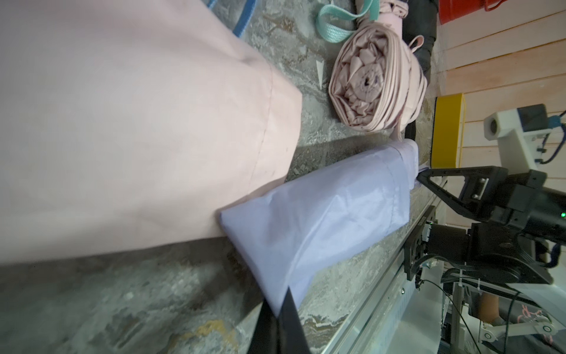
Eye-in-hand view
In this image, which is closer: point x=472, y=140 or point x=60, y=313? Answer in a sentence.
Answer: Measured from the camera, the closer of point x=472, y=140 and point x=60, y=313 is point x=60, y=313.
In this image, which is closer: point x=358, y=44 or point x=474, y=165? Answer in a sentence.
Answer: Measured from the camera, the closer of point x=358, y=44 and point x=474, y=165 is point x=358, y=44.
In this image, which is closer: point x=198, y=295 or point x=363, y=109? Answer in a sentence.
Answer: Measured from the camera, the closer of point x=198, y=295 and point x=363, y=109 is point x=198, y=295.
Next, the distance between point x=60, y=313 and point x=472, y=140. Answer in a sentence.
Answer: A string stretched from point x=60, y=313 to point x=472, y=140 would measure 789 millimetres.
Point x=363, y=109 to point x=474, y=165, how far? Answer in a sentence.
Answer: The distance from point x=363, y=109 to point x=474, y=165 is 646 millimetres.
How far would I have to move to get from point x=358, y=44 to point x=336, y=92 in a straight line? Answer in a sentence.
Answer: A straight line from point x=358, y=44 to point x=336, y=92 would be 30 millimetres long.
